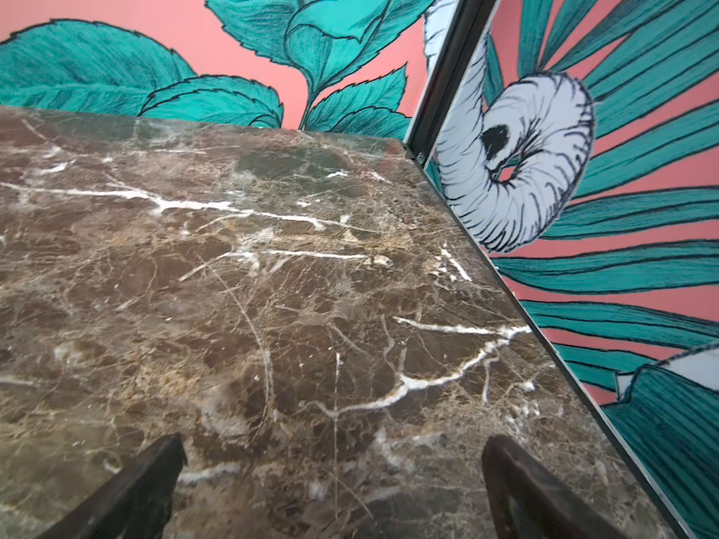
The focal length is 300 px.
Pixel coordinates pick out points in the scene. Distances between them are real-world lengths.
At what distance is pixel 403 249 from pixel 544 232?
0.500 ft

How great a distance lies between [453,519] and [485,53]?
447mm

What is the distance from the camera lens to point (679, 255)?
0.24m

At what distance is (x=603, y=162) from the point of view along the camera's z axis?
278 mm

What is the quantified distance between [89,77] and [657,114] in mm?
528

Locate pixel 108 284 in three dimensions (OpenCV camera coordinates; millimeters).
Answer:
(-165, 10, 183)

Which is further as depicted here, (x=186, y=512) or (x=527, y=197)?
(x=527, y=197)

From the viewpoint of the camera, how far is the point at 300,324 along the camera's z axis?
20.4cm

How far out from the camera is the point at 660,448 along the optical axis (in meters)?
0.25

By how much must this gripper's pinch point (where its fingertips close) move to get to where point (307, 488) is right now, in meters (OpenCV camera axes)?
(-0.016, 0.048, 0.053)

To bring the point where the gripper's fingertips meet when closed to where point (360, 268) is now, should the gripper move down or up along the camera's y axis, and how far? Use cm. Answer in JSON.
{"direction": "up", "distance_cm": 5.3}

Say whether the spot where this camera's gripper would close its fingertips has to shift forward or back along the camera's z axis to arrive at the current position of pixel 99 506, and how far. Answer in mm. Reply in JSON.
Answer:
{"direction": "back", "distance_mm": 35}

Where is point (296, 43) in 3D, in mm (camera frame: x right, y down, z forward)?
(-77, -250, 360)

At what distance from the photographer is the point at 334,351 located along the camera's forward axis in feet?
0.65

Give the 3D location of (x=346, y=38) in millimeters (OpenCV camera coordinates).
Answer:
(-18, -261, 375)

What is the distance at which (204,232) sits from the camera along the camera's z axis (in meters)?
0.23

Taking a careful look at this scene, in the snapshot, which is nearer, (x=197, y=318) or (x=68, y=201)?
(x=197, y=318)

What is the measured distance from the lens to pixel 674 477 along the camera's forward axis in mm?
239

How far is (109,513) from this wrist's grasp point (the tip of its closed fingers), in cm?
5.6

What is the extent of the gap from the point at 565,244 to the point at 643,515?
19.9 centimetres

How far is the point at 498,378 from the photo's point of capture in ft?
0.72

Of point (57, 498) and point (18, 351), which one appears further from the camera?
point (18, 351)

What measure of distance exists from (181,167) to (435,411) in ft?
0.96

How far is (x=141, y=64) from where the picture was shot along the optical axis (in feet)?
1.06

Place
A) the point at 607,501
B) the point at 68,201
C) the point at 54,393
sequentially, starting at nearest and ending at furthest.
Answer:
the point at 54,393 → the point at 607,501 → the point at 68,201

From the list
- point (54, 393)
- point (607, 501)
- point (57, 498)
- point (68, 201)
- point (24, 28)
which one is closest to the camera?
point (57, 498)

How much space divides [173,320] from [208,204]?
0.371 ft
